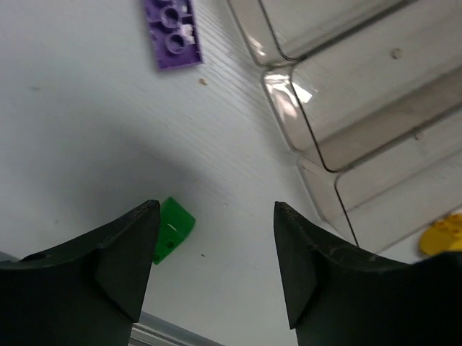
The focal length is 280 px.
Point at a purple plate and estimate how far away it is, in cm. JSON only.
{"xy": [172, 32], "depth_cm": 19.0}
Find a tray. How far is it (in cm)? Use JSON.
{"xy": [361, 108], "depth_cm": 24.5}
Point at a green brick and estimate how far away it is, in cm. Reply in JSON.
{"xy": [173, 229], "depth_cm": 22.9}
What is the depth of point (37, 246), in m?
0.24
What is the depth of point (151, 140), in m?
0.23
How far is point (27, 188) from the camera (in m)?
0.22
